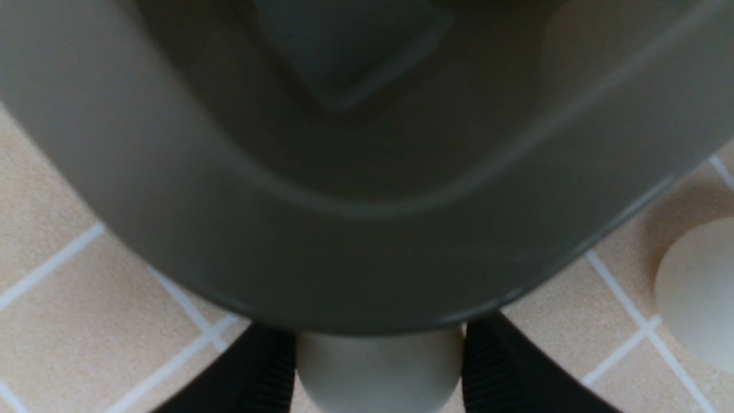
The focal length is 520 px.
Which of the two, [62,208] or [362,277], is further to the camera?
[62,208]

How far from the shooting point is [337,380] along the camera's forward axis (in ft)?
0.346

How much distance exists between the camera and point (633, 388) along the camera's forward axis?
0.500ft

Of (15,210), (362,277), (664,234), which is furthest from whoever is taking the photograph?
(664,234)

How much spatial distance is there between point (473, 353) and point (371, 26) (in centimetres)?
8.9

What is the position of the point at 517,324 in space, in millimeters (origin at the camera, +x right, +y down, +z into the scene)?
(42, 32, 149)

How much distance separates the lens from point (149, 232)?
0.172 ft

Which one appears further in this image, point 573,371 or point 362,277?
point 573,371

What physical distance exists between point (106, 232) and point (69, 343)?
1.18 inches

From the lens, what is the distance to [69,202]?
13.4 centimetres

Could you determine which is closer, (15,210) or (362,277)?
(362,277)

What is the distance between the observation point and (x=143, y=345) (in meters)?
0.136

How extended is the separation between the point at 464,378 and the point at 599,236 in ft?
0.222

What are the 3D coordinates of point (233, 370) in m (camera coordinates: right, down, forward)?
(-0.022, 0.026, 0.085)

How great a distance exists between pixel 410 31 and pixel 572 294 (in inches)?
3.46

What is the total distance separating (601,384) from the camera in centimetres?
15.1

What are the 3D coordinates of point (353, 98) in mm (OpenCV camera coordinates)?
(-4, -31, 141)

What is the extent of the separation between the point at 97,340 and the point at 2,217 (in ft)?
0.130

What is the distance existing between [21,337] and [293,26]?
107 millimetres

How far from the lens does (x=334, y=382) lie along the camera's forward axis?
10.6cm

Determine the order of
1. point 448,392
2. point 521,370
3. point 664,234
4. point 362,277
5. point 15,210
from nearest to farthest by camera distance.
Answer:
point 362,277 → point 521,370 → point 448,392 → point 15,210 → point 664,234

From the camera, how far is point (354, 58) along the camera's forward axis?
5.54 inches

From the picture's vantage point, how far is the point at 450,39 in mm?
143
